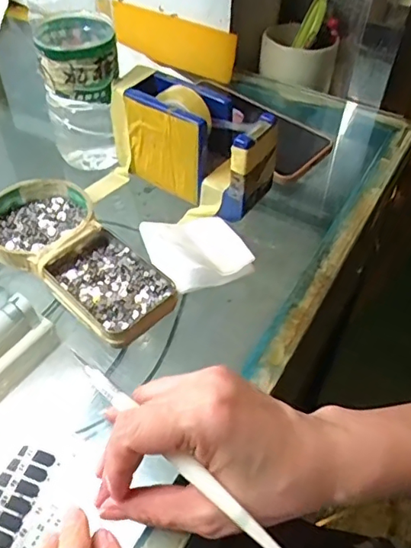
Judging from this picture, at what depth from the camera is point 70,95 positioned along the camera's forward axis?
0.41 m

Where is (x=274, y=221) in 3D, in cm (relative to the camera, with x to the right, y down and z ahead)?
(9.1, -6.9, 68.2)

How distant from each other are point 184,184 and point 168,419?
0.24 meters

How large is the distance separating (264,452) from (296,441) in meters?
0.02

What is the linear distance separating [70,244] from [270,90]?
318 millimetres

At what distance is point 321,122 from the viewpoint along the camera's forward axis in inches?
22.16

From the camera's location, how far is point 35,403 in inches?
12.34

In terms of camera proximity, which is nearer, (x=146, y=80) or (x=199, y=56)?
(x=146, y=80)

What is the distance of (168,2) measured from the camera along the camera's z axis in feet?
1.89

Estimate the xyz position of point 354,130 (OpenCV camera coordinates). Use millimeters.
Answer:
(157, -151, 550)

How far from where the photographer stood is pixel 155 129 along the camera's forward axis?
0.41m

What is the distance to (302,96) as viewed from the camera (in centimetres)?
55.9

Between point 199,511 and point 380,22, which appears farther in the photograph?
point 380,22

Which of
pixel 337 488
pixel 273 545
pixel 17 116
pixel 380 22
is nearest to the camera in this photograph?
pixel 273 545

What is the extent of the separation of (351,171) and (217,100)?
10.39 inches

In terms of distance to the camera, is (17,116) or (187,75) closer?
(187,75)

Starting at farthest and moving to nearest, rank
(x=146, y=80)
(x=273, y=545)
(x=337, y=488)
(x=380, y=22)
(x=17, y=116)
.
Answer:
(x=17, y=116)
(x=380, y=22)
(x=146, y=80)
(x=337, y=488)
(x=273, y=545)

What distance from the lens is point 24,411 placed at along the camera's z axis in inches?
12.24

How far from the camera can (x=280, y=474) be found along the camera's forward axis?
0.795ft

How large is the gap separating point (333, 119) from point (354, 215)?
0.16 m

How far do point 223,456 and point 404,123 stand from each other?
416 mm

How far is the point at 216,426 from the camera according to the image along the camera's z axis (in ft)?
0.77

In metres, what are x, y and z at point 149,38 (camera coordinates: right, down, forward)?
(-0.065, -0.276, 0.600)
